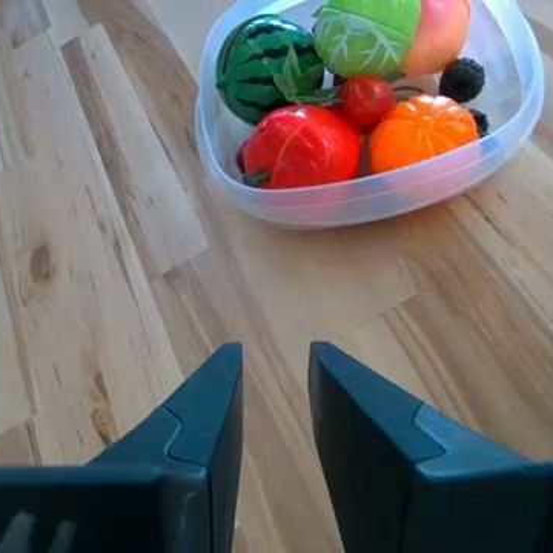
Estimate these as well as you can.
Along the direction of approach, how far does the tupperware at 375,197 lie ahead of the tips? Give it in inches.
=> 6.0 inches along the approach axis.
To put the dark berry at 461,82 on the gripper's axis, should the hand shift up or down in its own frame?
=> Go up.
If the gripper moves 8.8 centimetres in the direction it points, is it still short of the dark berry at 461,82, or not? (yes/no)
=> Yes
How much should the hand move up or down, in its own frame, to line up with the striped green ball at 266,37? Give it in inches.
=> Shift 3.4 inches up.
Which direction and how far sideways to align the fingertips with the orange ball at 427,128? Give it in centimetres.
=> My estimate is 8.9 centimetres right.
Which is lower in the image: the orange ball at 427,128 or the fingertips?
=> In the image, the fingertips appear lower than the orange ball at 427,128.
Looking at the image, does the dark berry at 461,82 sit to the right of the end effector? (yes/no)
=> Yes
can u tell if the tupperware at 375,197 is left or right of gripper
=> Right, judging by the image.
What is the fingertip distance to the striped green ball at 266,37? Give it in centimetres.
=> I estimate 23.2 centimetres.
